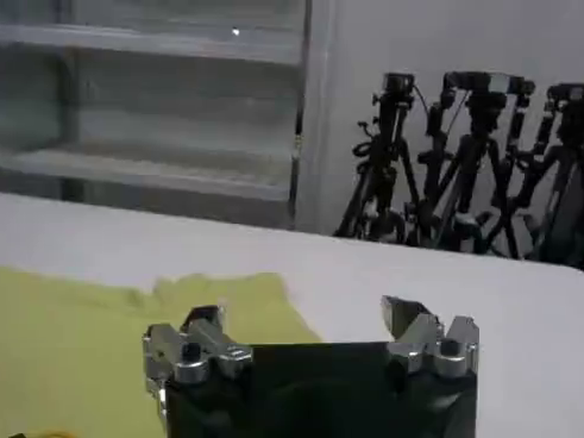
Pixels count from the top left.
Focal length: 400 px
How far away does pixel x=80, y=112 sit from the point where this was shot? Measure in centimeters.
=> Along the camera's viewing axis, pixel x=80, y=112 is 149.3 cm out.
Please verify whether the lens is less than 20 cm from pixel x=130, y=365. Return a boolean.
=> False
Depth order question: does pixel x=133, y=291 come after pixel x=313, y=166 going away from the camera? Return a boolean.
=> False
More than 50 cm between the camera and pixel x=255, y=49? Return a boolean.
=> True
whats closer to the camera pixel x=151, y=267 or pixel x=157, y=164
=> Of pixel x=151, y=267 and pixel x=157, y=164, the one in front from the camera's view is pixel x=151, y=267.
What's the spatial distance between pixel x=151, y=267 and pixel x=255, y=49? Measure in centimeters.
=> The actual distance between pixel x=151, y=267 and pixel x=255, y=49 is close to 69.7 cm.
